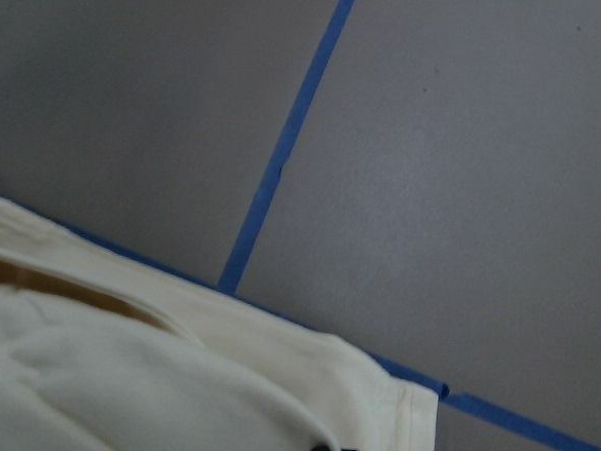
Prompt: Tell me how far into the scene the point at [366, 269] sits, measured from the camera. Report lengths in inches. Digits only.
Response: 10.6

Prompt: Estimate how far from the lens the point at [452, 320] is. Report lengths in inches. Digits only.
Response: 10.7

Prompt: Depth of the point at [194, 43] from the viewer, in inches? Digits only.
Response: 11.5

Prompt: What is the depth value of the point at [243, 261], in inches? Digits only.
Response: 9.9

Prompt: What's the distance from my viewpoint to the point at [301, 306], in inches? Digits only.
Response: 9.9

